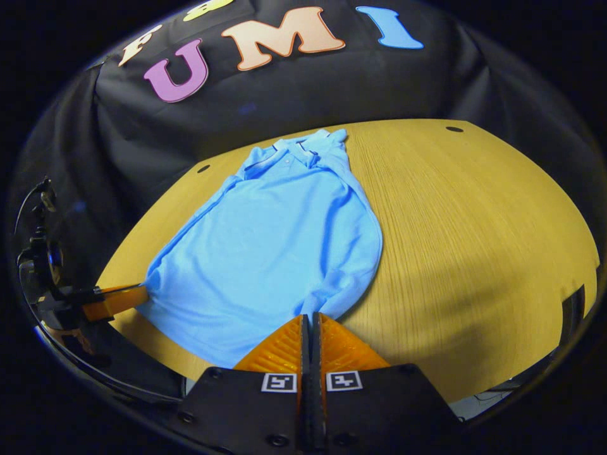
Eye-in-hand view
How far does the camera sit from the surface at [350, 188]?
About 28.7 centimeters from the camera.
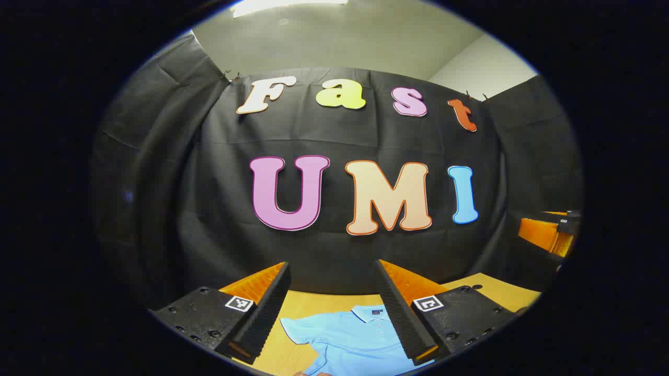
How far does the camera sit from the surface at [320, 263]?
About 54.4 centimeters from the camera.
